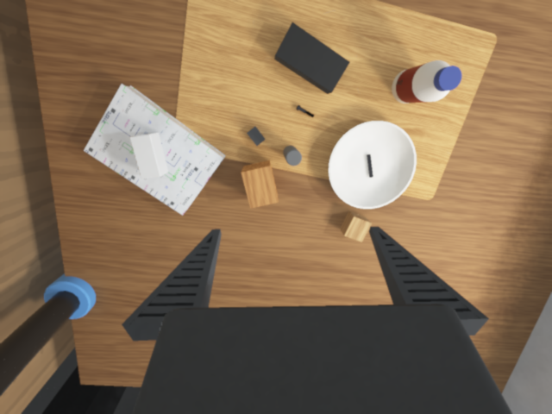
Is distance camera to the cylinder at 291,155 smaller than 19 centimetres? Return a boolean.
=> False
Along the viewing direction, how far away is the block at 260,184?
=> 45.8 centimetres.
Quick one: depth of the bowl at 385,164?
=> 51.2 centimetres.
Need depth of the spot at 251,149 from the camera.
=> 49.8 centimetres.
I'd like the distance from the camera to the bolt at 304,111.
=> 47.4 centimetres.
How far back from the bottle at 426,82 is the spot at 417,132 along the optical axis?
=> 11.3 centimetres.
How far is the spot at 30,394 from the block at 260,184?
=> 70.6 centimetres.
